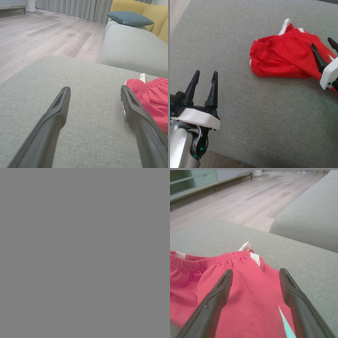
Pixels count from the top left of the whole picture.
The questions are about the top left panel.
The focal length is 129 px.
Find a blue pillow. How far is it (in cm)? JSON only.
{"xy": [128, 18], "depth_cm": 157.2}
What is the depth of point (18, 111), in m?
0.23
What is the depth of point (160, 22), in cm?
153.9
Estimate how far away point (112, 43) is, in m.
0.81
